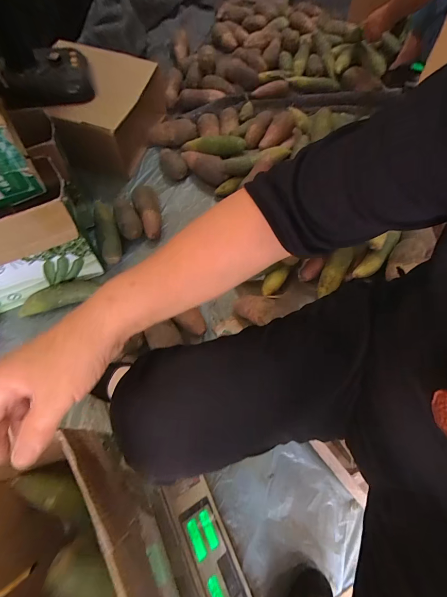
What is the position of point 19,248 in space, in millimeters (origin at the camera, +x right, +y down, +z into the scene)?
(-411, -101, 588)

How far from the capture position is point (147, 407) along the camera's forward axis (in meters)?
0.27

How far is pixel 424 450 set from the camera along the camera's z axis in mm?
260

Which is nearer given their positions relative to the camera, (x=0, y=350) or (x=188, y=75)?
(x=0, y=350)

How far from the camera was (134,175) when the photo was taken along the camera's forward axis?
967 millimetres

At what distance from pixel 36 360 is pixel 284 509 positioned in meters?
0.58

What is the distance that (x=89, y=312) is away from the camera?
21.2 centimetres

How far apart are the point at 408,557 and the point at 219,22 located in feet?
5.98

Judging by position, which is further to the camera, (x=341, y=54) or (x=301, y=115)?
(x=341, y=54)

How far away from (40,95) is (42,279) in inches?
22.42

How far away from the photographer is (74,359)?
203mm

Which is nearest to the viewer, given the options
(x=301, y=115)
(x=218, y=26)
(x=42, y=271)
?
(x=42, y=271)

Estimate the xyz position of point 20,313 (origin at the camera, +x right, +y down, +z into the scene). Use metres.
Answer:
(-0.512, 0.038, 0.735)

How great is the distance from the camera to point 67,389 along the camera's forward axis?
0.20 meters

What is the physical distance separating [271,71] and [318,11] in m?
0.58

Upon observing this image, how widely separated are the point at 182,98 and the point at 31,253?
82.9 cm

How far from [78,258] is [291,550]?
0.76 m

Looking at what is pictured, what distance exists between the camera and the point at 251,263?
0.879 ft

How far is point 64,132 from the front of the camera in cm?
76.4

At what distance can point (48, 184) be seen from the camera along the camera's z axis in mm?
638

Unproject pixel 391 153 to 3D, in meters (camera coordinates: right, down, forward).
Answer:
(0.109, -0.094, 0.189)

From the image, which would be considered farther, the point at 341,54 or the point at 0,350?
the point at 341,54

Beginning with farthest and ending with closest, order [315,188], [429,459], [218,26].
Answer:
[218,26]
[429,459]
[315,188]
